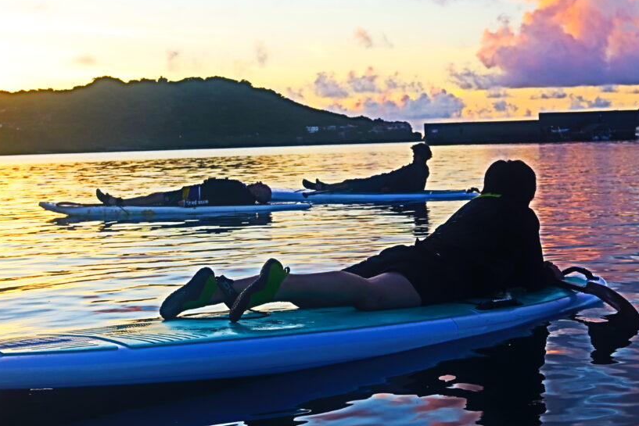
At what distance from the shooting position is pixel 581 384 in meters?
6.56

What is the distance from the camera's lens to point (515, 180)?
7.57m

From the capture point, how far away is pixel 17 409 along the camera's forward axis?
6222 mm

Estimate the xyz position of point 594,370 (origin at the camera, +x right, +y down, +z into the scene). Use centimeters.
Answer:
(210, 120, 694)

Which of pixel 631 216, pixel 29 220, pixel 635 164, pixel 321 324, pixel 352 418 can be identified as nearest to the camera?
pixel 352 418

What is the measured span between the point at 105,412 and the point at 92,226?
622 inches

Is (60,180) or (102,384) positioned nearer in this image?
(102,384)

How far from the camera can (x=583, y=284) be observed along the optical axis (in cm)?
916

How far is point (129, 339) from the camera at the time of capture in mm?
6439

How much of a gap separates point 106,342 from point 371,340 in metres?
2.02

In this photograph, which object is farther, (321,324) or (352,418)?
(321,324)

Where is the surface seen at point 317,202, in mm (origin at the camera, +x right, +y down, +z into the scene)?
(-63, -299, 25022)

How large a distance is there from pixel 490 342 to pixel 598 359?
945mm

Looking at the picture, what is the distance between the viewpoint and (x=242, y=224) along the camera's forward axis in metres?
20.8

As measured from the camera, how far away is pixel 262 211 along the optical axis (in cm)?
2167

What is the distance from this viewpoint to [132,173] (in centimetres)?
5959

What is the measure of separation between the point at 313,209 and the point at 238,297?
682 inches

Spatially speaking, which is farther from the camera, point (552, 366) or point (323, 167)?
point (323, 167)

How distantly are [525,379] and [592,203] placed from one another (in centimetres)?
1679

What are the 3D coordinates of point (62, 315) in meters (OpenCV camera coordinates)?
(-2.74, 1.09, 9.82)

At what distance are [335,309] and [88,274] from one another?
6.47 metres

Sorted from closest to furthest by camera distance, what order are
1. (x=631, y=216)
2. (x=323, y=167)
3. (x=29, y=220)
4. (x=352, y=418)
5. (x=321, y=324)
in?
(x=352, y=418) < (x=321, y=324) < (x=631, y=216) < (x=29, y=220) < (x=323, y=167)

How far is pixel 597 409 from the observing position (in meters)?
5.95
